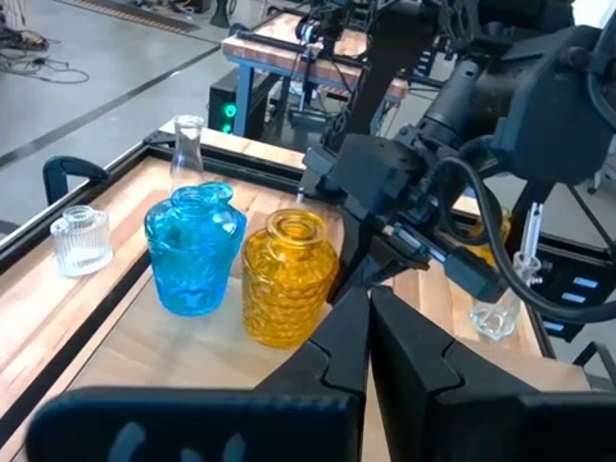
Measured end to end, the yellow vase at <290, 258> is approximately 111 mm.
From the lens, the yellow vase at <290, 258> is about 302 mm away.
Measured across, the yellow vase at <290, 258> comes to 69 mm.
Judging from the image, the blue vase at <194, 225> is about 103 mm long.
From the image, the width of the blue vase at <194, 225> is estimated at 66 mm.
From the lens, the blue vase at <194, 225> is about 303 mm away.
